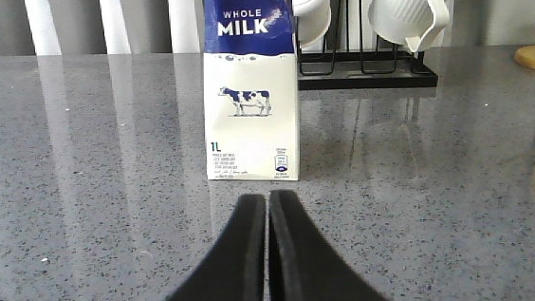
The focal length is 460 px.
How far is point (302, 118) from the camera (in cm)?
50.1
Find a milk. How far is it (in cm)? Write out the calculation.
Location: (253, 50)
Opposite edges: (204, 48), (294, 47)
Apparent span = sqrt((294 - 204)^2 + (48 - 47)^2) = 90 px
Actual span: about 6.4 cm
Depth = focal length * actual span / apparent span = 460 * 6.4 / 90 = 32.7 cm
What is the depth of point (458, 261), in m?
0.29
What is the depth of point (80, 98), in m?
0.57
